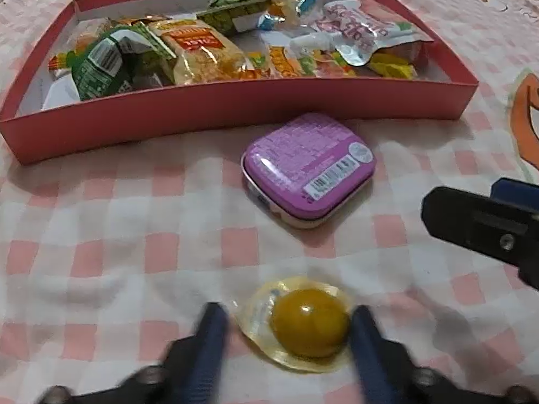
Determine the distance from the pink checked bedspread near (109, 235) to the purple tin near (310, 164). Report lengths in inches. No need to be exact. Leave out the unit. 4
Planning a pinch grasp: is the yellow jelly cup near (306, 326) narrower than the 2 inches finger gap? Yes.
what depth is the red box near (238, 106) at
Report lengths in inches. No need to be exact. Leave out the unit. 6
